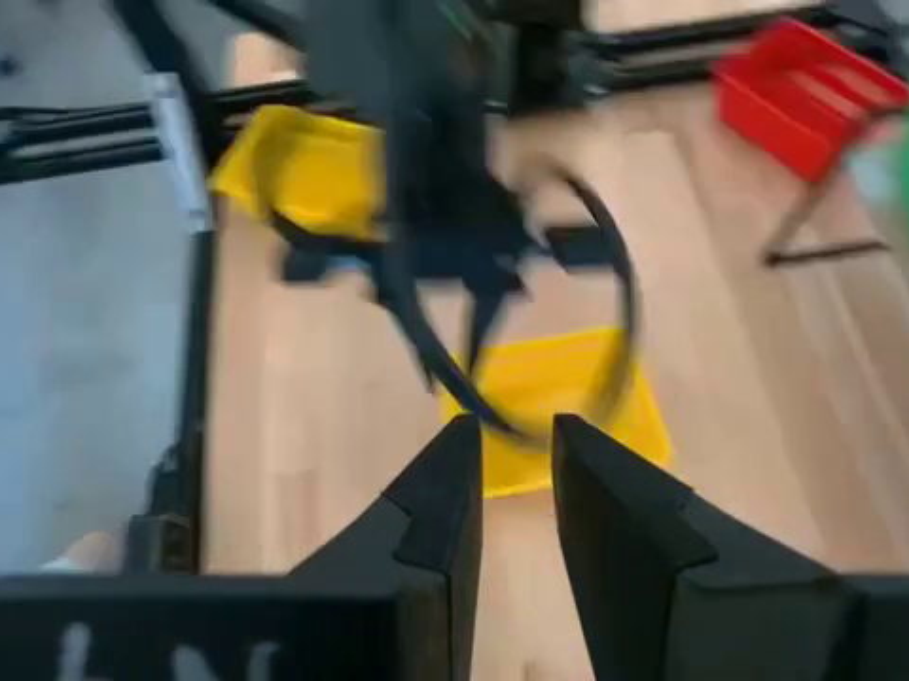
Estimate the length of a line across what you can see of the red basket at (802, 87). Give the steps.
True size ≈ 12.7 cm
Edge pixels: (767, 150), (840, 44)
Size in the image = √((840 − 767)² + (150 − 44)²) = 129 px
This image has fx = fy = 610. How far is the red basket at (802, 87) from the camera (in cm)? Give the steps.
Depth = focal length × true size / size in the image = 610 × 12.7 / 129 = 60.1 cm
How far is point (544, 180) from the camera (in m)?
0.615
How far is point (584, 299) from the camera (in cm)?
55.3
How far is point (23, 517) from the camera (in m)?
1.277
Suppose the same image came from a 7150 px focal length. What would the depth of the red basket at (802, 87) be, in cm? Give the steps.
Depth = focal length × true size / size in the image = 7150 × 12.7 / 129 = 703.9 cm
